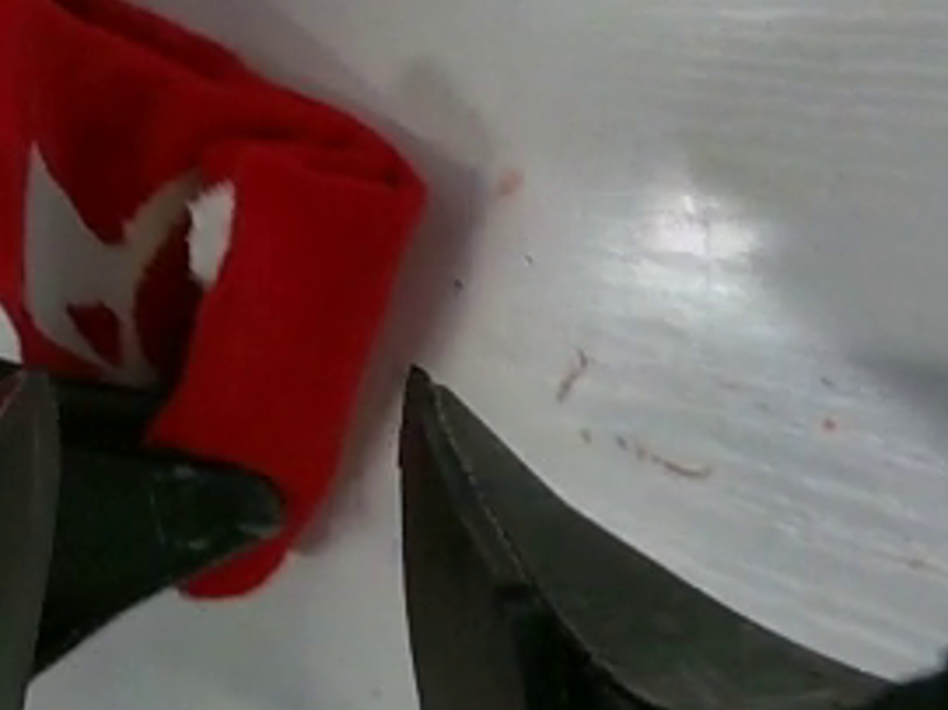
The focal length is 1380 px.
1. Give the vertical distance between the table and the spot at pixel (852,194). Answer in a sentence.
Measured up from the table, the spot at pixel (852,194) is at 0.0 cm.
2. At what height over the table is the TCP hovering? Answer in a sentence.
The fingertips are 5.6 cm off the table.
